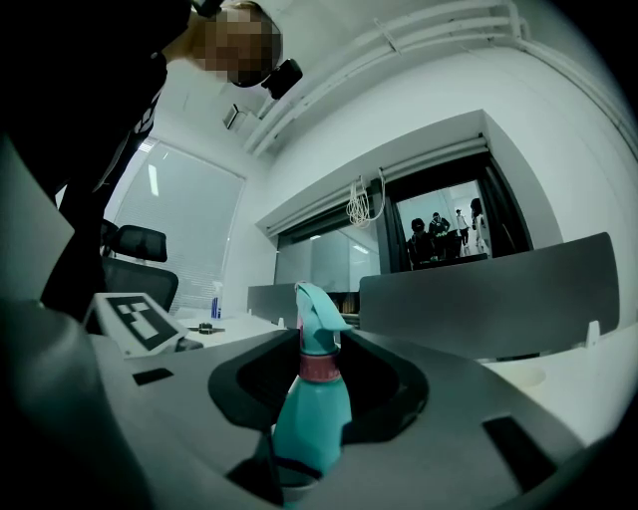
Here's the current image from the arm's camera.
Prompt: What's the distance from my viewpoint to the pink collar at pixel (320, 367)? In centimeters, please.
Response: about 10 centimeters

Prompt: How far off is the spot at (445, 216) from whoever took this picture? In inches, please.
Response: about 34 inches

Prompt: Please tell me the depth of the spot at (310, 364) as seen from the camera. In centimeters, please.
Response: about 10 centimeters

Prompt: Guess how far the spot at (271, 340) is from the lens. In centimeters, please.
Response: about 9 centimeters

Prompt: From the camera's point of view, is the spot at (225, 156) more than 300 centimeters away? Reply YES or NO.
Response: NO

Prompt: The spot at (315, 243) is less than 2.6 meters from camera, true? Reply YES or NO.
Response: YES

